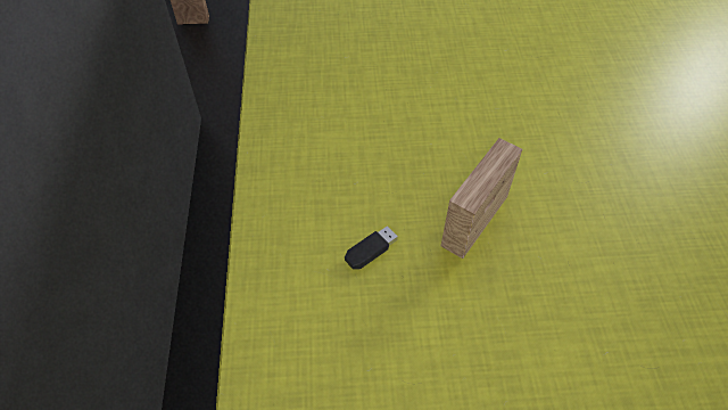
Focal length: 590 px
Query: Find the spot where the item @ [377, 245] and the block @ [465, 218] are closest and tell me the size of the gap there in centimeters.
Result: 4
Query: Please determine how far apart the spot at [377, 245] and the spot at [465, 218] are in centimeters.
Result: 8
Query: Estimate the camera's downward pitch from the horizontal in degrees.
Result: 53
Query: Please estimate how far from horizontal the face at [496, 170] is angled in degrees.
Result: 1
